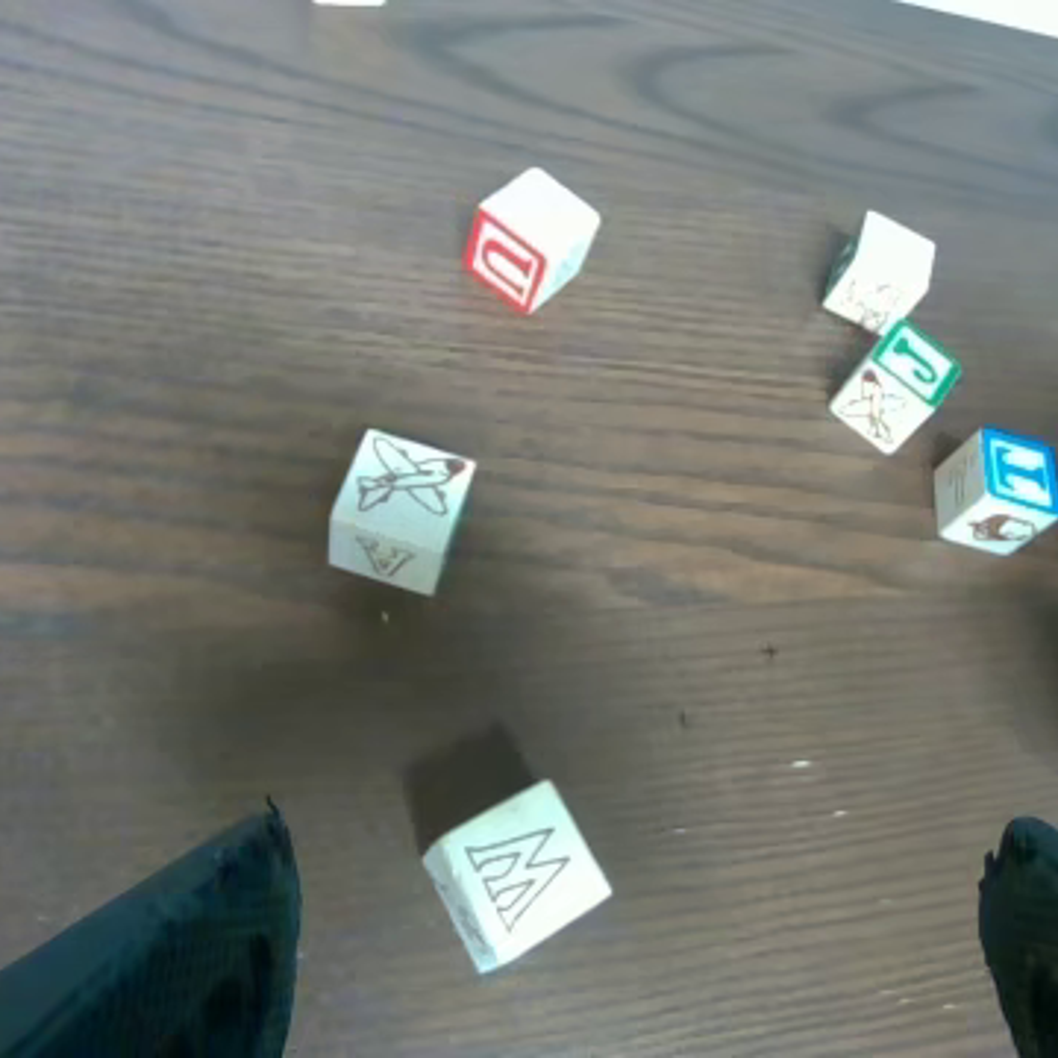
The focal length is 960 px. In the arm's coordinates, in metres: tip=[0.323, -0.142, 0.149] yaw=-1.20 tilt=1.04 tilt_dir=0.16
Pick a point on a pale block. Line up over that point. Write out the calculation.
Pale block: pixel (509, 865)
Where the gripper would land: (417, 1000)
Offset right in the picture ≈ 0.013 m
Offset up in the picture ≈ 0.025 m
Picture right, in the arm's axes = (cos(yaw), sin(yaw)) = (cos(-1.20), sin(-1.20)) = (0.362, -0.932)
Picture up, in the arm's axes = (-sin(yaw), cos(yaw)) = (0.932, 0.362)
Move = offset right × picture right + offset up × picture up = 0.013 × (0.362, -0.932) + 0.025 × (0.932, 0.362) = (0.028, -0.003) m
Goal = tip + move = (0.323, -0.142) + (0.028, -0.003) = (0.351, -0.145) m
Length of the move = √(0.028² + (-0.003)²) = 0.028 m
Lined up already (within 0.02 m)? 0.028 ≥ 0.02, so no
